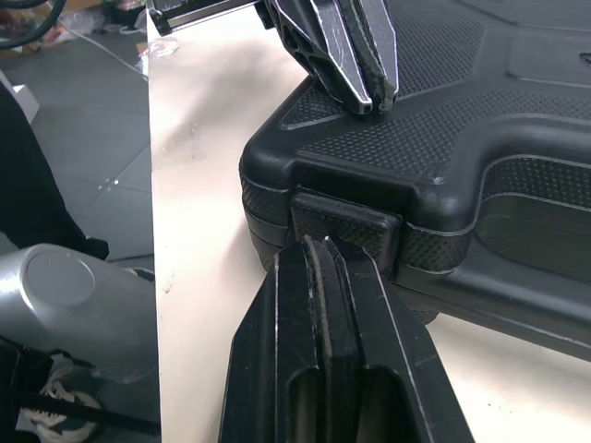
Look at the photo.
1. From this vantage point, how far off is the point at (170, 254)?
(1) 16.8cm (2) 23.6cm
(1) 16.8cm
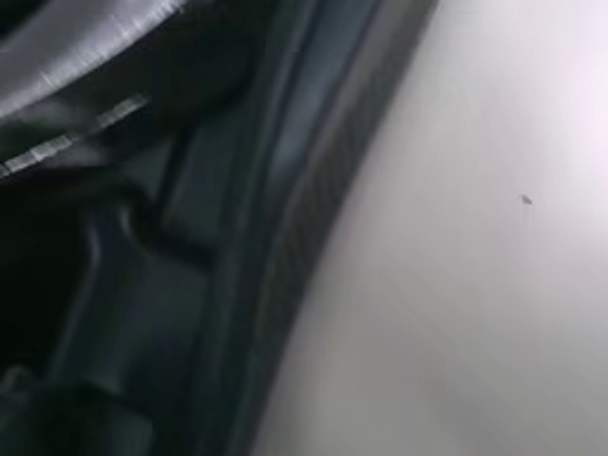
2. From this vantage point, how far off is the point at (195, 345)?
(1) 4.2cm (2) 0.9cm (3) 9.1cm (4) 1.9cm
(3) 9.1cm
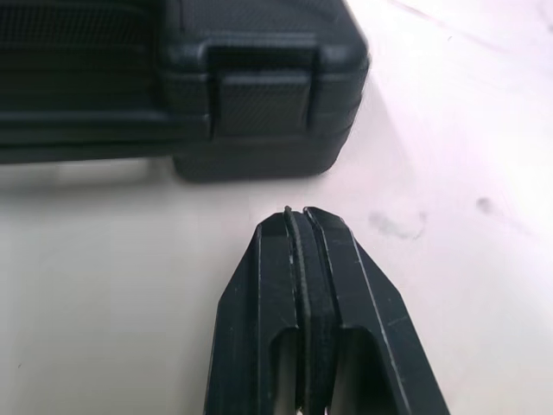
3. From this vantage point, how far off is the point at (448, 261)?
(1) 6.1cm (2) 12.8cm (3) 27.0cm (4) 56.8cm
(2) 12.8cm
